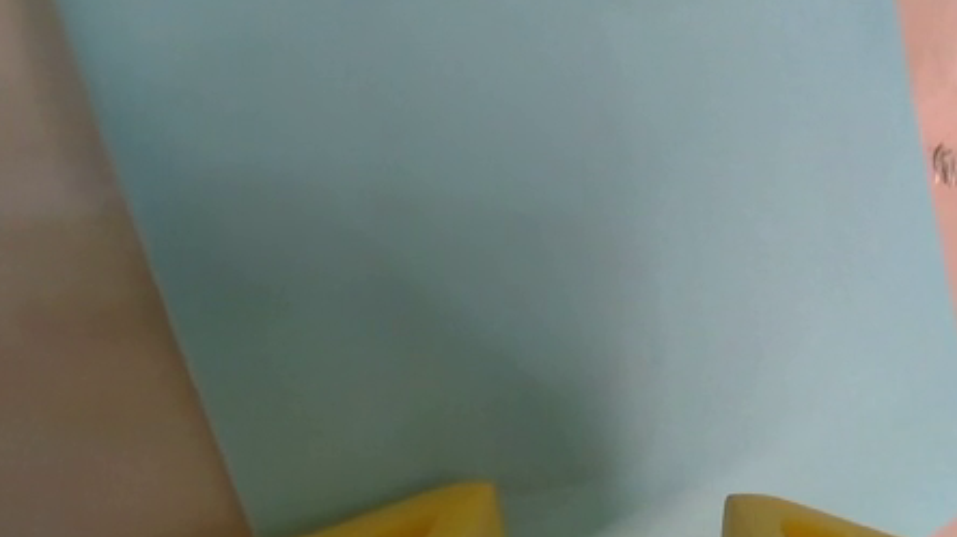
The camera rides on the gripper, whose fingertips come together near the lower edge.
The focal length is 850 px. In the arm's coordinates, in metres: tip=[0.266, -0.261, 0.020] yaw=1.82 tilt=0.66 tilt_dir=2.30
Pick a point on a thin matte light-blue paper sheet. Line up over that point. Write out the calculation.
Thin matte light-blue paper sheet: pixel (479, 9)
Going straight down, the gripper lands at: (572, 504)
Gap right in the picture ~ -0.010 m
Gap up in the picture ~ 0.056 m
Picture right, in the arm's axes = (cos(yaw), sin(yaw)) = (cos(1.82), sin(1.82)) = (-0.247, 0.969)
Picture up, in the arm's axes = (-sin(yaw), cos(yaw)) = (-0.969, -0.247)
Move = gap right * picture right + gap up * picture up = -0.010 * (-0.247, 0.969) + 0.056 * (-0.969, -0.247) = (-0.052, -0.024) m
New position = tip + move = (0.266, -0.261) + (-0.052, -0.024) = (0.214, -0.285) m
Length of the move = sqrt((-0.052)**2 + (-0.024)**2) = 0.057 m
Lined up before moving (within 0.02 m)? 0.057 >= 0.02, so no
